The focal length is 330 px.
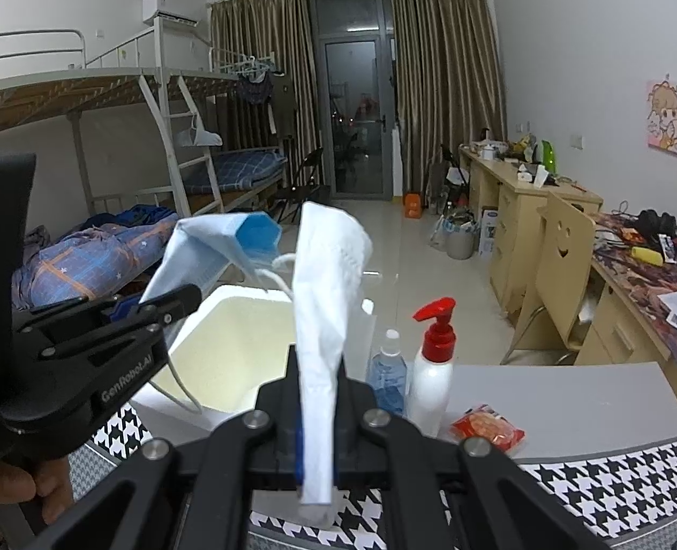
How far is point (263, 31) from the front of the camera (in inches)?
116.97

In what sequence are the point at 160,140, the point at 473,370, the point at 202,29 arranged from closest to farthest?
the point at 473,370 → the point at 160,140 → the point at 202,29

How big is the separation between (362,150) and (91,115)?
2927mm

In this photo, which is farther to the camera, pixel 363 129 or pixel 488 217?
pixel 363 129

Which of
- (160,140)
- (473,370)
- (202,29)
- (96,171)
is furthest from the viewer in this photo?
(202,29)

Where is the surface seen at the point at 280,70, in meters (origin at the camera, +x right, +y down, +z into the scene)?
(-0.624, -2.334, 3.182)

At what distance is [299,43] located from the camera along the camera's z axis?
9.875ft

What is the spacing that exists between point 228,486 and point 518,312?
188.7 centimetres

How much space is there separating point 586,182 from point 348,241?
2.13 meters

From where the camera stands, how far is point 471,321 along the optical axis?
5.754 ft

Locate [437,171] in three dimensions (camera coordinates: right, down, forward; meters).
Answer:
(1.004, -1.023, 3.070)

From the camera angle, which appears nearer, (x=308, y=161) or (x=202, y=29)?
(x=308, y=161)

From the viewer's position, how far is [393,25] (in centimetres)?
279.4

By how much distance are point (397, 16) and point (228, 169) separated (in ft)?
8.25

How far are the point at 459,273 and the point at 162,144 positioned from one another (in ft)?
9.66

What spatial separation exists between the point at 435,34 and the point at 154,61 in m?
2.90

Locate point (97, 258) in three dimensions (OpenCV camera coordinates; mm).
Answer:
(-1000, -66, 1099)

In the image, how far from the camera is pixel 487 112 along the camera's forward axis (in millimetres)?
3006

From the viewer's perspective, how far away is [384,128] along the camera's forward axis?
3.52 m

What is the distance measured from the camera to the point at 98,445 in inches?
12.15

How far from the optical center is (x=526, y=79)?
218.6 cm

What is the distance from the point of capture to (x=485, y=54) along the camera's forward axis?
106.23 inches

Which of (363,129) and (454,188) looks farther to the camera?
(363,129)
